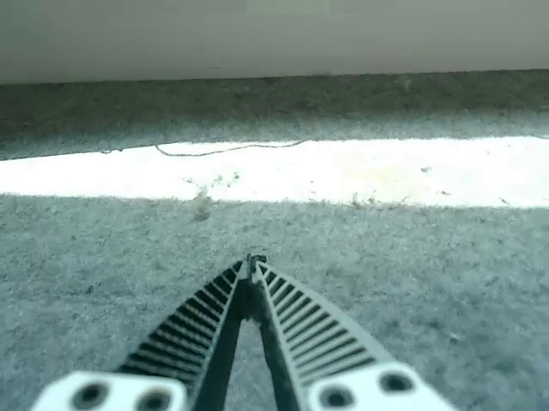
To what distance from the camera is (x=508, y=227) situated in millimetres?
278

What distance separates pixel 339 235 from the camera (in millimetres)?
280

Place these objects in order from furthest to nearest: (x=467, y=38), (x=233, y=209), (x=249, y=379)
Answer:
(x=467, y=38) > (x=233, y=209) > (x=249, y=379)

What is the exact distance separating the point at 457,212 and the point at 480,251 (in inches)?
1.46

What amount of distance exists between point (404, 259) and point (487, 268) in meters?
0.052

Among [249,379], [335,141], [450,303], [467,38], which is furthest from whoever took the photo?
[467,38]

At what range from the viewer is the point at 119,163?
35.4 centimetres

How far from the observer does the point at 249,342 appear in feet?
0.742

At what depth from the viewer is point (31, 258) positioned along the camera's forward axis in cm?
28.1

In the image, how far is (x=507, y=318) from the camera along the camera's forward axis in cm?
22.8

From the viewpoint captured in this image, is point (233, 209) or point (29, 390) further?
point (233, 209)

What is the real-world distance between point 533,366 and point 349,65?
34.7 cm

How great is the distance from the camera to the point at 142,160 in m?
0.356

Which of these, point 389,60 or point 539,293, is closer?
point 539,293

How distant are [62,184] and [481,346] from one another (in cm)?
33.8

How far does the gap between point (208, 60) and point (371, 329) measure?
13.79 inches

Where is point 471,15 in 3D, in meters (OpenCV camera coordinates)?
(0.206, -0.197, 0.405)

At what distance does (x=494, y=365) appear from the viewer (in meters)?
0.209

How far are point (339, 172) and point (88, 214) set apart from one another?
0.207m

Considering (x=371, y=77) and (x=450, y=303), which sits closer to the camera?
(x=450, y=303)

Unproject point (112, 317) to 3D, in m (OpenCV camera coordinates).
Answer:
(-0.102, 0.071, 0.244)

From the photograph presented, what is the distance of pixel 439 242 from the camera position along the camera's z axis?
27.1cm

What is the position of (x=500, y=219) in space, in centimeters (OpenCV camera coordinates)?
(16.5, 1.1, 28.3)
